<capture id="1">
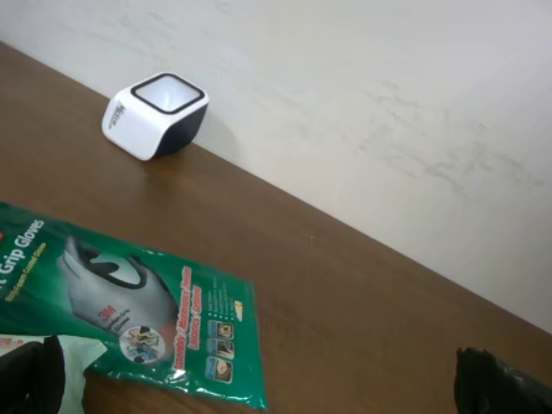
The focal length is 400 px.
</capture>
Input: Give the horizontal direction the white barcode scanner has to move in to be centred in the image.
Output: Right.
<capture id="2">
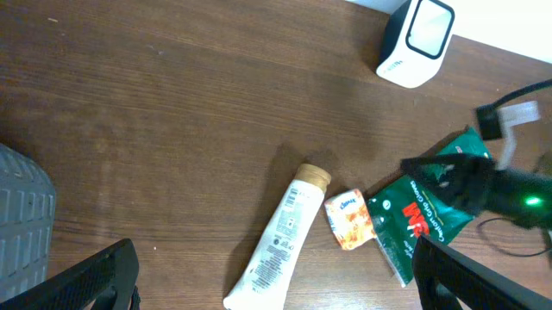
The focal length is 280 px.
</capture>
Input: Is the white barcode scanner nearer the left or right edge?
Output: Right.
